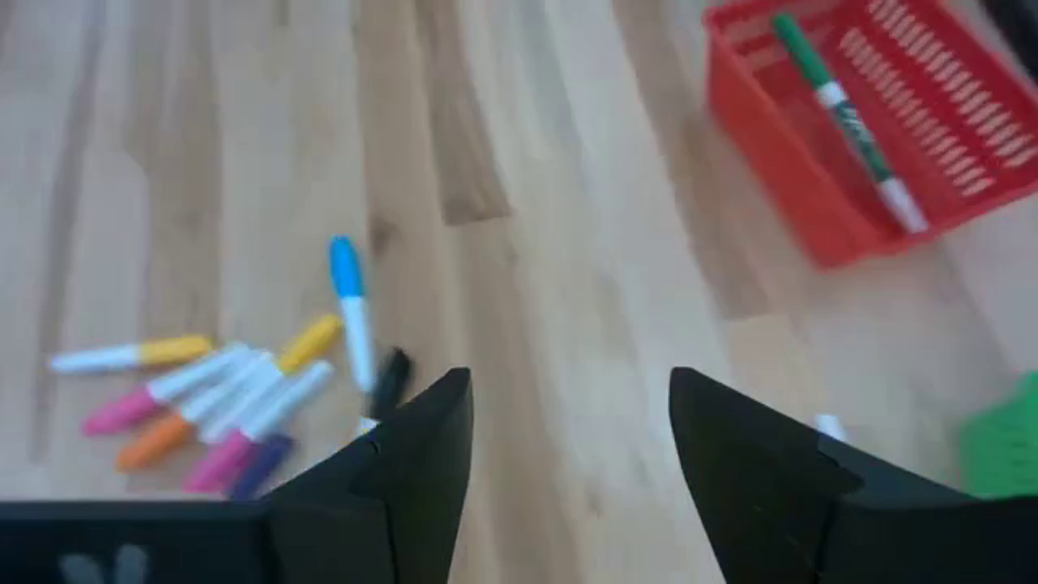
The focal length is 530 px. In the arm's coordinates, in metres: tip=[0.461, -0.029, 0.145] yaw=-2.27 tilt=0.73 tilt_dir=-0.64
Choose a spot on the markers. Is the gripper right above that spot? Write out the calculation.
Markers: pixel (227, 398)
Where the gripper would land: (556, 450)
Gap right in the image ≈ -0.166 m
Gap up in the image ≈ 0.024 m
Image right, in the arm's axes = (cos(yaw), sin(yaw)) = (cos(-2.27), sin(-2.27)) = (-0.644, -0.765)
Image up, in the arm's axes = (-sin(yaw), cos(yaw)) = (0.765, -0.644)
Move = gap right * image right + gap up * image up = -0.166 * (-0.644, -0.765) + 0.024 * (0.765, -0.644) = (0.125, 0.112) m
New position = tip + move = (0.461, -0.029) + (0.125, 0.112) = (0.586, 0.083) m
Distance to move = sqrt(0.125^2 + 0.112^2) = 0.168 m
Lined up (within 0.02 m)? 0.168 >= 0.02, so no
